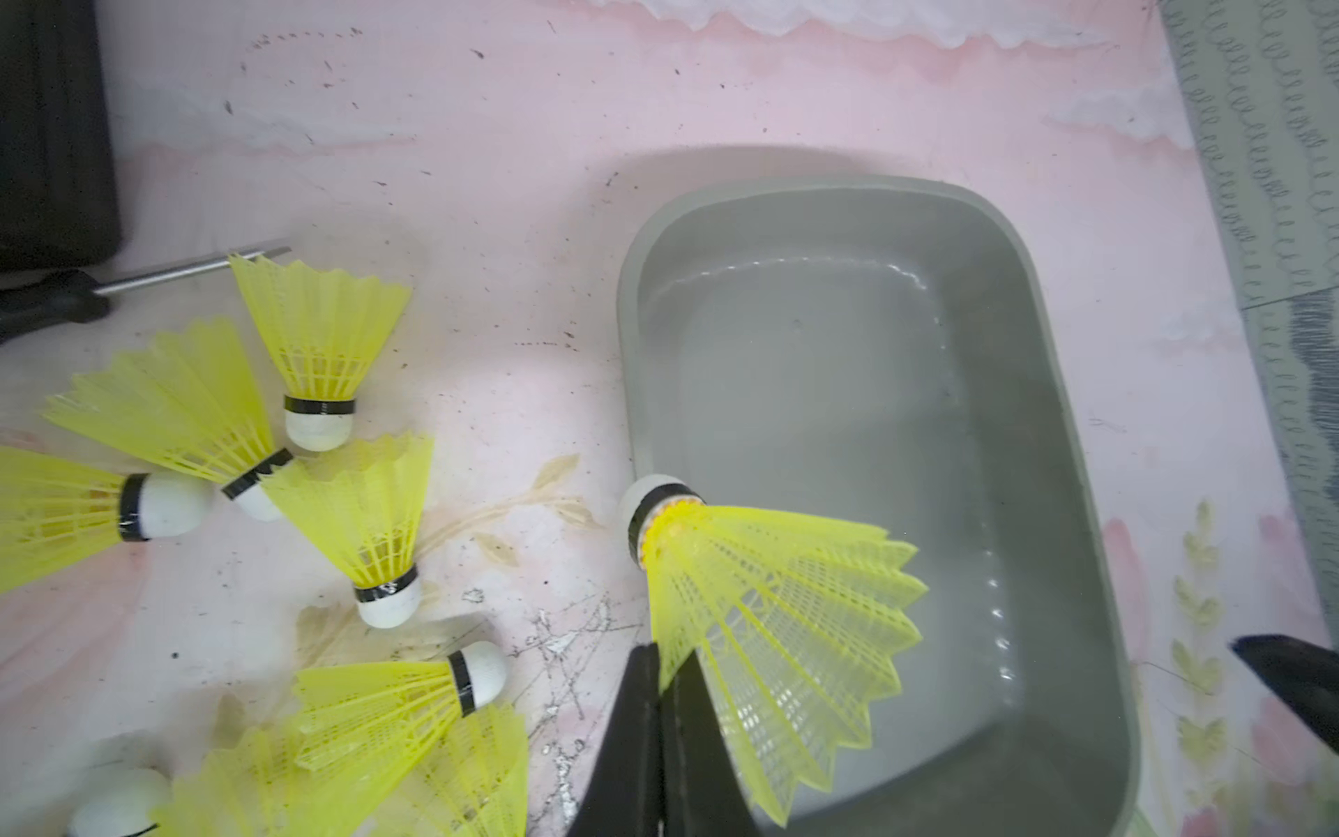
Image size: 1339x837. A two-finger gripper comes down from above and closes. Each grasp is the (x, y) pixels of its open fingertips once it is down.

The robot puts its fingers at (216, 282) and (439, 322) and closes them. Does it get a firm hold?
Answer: Yes

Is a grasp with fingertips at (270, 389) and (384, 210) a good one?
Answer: No

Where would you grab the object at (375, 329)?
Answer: [[221, 319], [440, 299]]

